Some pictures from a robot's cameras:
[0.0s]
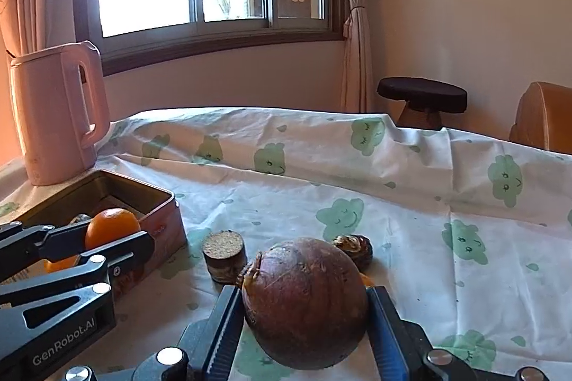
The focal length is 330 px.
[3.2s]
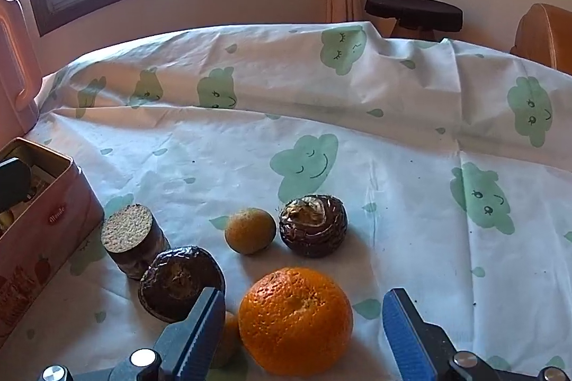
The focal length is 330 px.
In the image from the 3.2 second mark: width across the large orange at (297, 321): 45 mm.
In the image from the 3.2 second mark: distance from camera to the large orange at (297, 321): 112 mm.
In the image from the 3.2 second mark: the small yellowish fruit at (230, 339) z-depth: 124 mm.
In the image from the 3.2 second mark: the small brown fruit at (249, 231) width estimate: 28 mm.
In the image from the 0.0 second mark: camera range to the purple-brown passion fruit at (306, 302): 97 mm.
